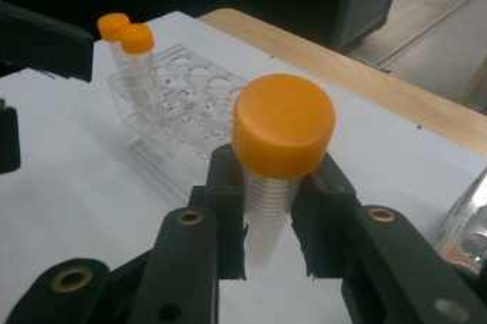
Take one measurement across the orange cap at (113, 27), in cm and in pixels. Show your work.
True size ≈ 1.7 cm
Opposite edges: (98, 27), (124, 27)
Apparent size = 124 − 98 = 26 px
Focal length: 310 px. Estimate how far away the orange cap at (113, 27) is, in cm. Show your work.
Depth = focal length × true size / apparent size = 310 × 1.7 / 26 = 20.3 cm
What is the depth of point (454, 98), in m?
1.516
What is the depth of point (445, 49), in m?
1.835
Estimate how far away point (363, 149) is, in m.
0.300
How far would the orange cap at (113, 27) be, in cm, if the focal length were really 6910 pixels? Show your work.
Depth = focal length × true size / apparent size = 6910 × 1.7 / 26 = 451.8 cm
